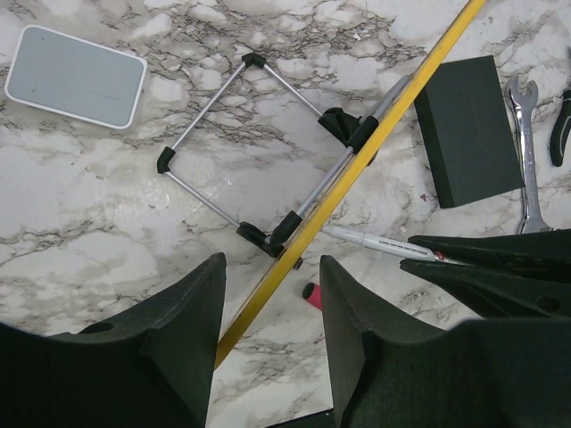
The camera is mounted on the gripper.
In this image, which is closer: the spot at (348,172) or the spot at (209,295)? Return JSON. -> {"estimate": "spot at (209,295)"}
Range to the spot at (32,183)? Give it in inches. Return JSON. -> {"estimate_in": 12.3}
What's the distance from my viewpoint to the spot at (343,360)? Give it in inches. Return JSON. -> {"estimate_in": 3.4}
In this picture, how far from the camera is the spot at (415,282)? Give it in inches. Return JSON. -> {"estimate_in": 15.6}
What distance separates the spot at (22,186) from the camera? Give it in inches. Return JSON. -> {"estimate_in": 12.2}
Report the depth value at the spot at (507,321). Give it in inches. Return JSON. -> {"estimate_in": 1.3}
